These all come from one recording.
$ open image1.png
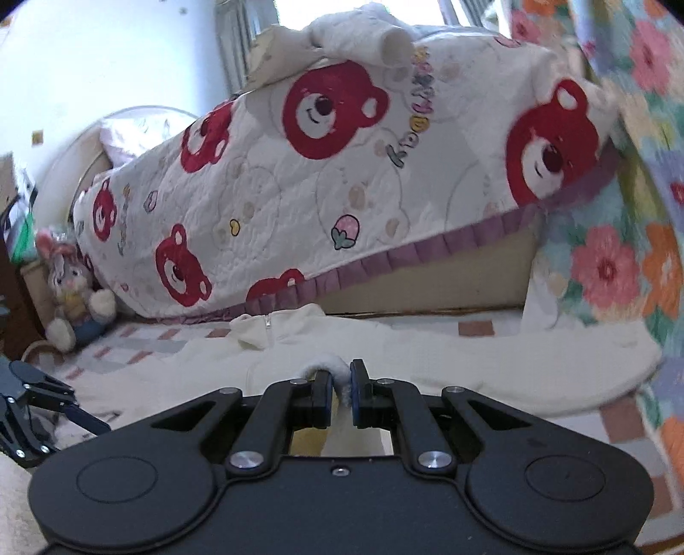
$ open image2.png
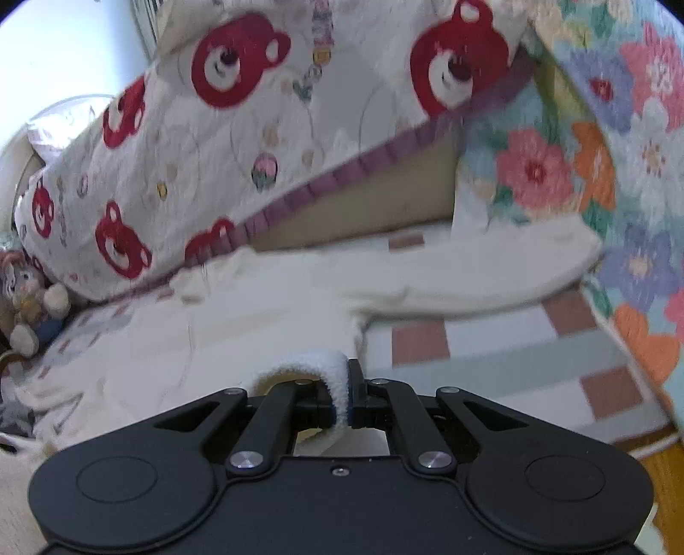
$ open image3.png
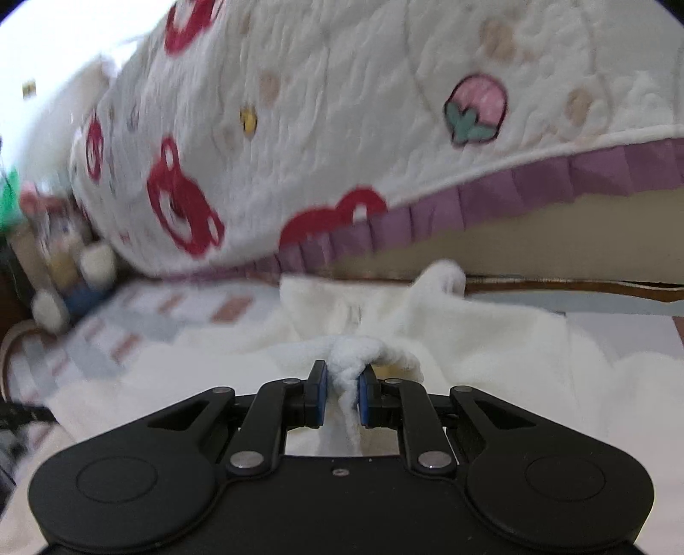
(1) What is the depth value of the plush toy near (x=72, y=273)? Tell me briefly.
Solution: Maybe 670 mm.
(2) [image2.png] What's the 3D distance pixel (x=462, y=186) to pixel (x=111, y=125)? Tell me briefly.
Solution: 898 mm or so.
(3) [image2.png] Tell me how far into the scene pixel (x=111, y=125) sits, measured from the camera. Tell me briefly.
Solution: About 613 mm.
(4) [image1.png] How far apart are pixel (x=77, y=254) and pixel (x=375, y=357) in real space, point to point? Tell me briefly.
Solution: Best guess: 1260 mm.
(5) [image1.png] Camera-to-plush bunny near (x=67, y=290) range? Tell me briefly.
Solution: 862 mm from the camera.
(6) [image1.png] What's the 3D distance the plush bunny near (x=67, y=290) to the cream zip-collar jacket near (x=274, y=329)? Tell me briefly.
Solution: Straight line: 896 mm.
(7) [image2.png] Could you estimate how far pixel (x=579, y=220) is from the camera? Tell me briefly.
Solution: Looks like 382 mm.
